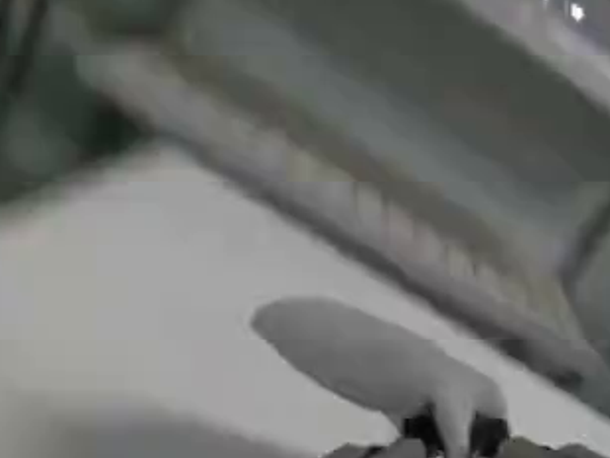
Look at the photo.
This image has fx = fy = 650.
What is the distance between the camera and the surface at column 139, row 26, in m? 1.155 m
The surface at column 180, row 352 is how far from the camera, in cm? 38.3 cm
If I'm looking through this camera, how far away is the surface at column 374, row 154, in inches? 51.4 in
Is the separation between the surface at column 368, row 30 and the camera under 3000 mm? yes
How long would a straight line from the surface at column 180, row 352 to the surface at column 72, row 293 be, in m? 0.066 m
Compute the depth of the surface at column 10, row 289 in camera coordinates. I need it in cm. 35.8 cm
